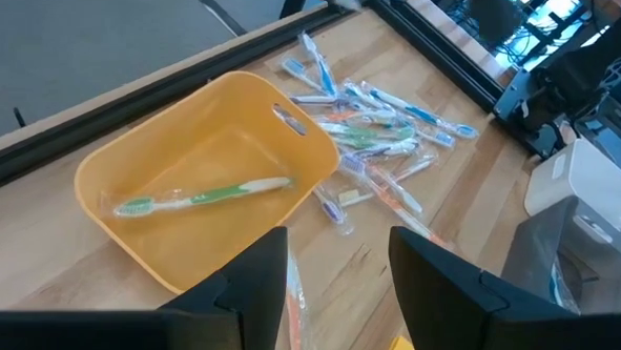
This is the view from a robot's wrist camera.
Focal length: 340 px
What's the camera's distance to point (x=439, y=157) (m)? Answer in a sentence.
The camera sees point (x=439, y=157) at a depth of 0.514 m.
How far does point (x=317, y=239) lie from the point of view of this shot (m)? Answer in a sentence.
From the lens, point (x=317, y=239) is about 0.375 m away.
What depth does the camera see point (x=2, y=280) at (m)? Answer in a sentence.
From the look of it, point (x=2, y=280) is 0.263 m from the camera.
Depth of point (x=16, y=23) from the viewer (m)? Answer in a sentence.
From where the picture was taken, point (x=16, y=23) is about 1.352 m away.
Which is closest to the camera between point (x=355, y=293) and point (x=206, y=46)? Answer in a sentence.
Between point (x=355, y=293) and point (x=206, y=46), the one that comes first in depth is point (x=355, y=293).
How much distance separates the camera from point (x=413, y=93) (m)? Answer in a sentence.
From where the picture was taken, point (x=413, y=93) is about 0.567 m away.
